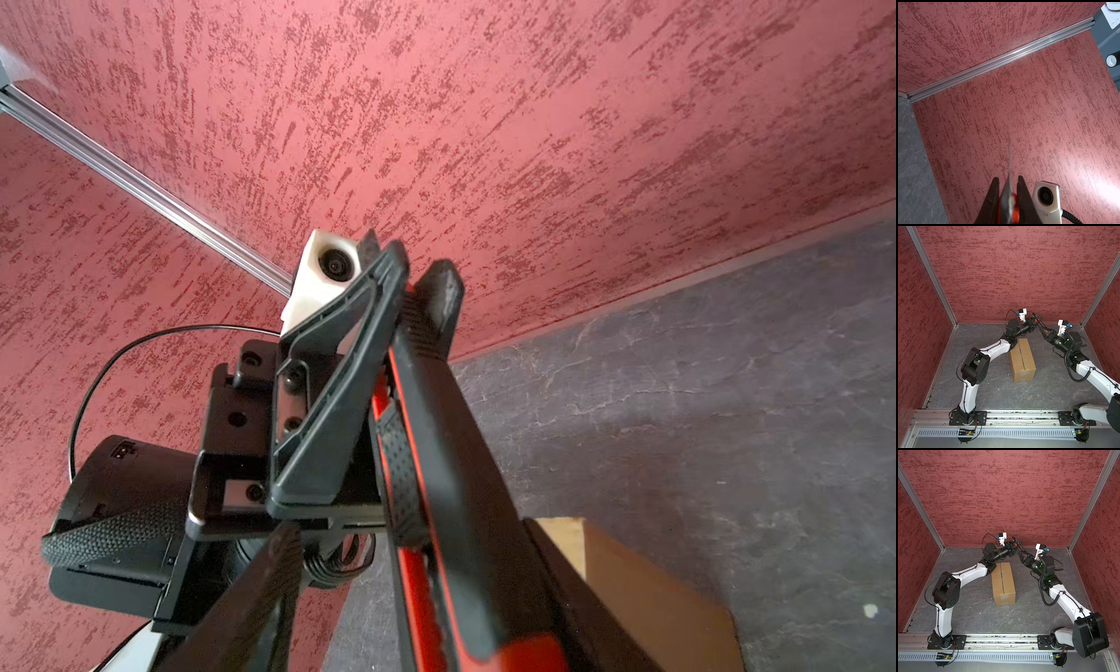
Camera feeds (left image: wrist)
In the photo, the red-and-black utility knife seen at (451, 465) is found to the right of the gripper.
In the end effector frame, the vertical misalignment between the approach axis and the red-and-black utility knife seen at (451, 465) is 3 cm up.
